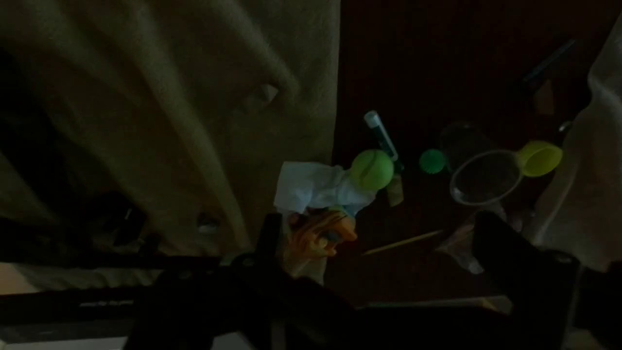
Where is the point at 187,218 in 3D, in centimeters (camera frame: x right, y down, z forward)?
(-21.2, 6.8, 59.7)

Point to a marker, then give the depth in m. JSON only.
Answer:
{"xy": [382, 134], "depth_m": 0.516}

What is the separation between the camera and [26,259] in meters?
0.577

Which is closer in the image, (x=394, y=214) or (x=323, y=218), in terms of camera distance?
(x=323, y=218)

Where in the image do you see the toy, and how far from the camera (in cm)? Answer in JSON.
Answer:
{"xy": [321, 235], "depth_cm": 59.3}

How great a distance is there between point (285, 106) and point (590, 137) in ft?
1.547

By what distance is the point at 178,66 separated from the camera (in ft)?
1.415

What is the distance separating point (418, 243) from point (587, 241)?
1.189ft

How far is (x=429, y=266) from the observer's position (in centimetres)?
76.8

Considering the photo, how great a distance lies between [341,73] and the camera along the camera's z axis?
1.537ft

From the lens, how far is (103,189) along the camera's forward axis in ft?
1.797

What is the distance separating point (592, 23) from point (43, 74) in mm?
673

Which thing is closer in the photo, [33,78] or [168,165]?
[33,78]

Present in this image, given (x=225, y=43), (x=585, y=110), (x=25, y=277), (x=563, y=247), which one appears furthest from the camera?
(x=563, y=247)

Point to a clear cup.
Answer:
(486, 178)

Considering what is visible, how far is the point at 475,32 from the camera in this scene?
0.445 meters

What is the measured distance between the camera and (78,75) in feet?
1.407

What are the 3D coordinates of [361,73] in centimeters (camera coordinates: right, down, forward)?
(6.2, -13.7, 47.1)

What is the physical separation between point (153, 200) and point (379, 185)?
1.158 ft

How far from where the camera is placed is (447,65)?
0.472 meters

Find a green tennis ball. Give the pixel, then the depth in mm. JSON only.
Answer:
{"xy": [372, 169], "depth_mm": 514}
